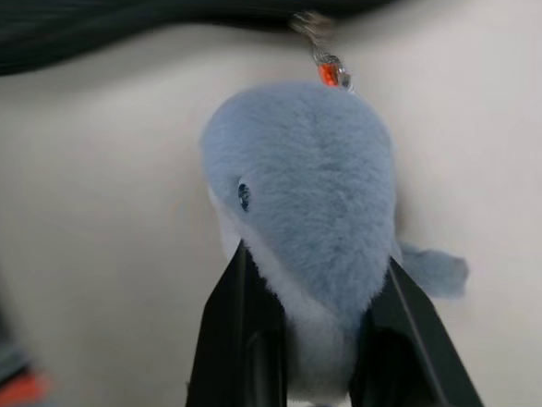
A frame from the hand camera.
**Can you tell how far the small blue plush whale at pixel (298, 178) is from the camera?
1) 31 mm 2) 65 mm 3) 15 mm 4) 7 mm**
2

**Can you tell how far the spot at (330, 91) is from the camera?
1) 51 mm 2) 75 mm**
2

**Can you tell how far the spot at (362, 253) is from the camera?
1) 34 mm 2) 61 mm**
2

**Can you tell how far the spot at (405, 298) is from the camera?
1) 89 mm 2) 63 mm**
2

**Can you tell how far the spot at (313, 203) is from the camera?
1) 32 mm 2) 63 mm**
2

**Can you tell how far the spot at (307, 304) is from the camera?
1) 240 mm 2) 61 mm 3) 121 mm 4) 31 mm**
2

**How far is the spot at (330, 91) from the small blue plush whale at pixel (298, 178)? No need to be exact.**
23 mm.

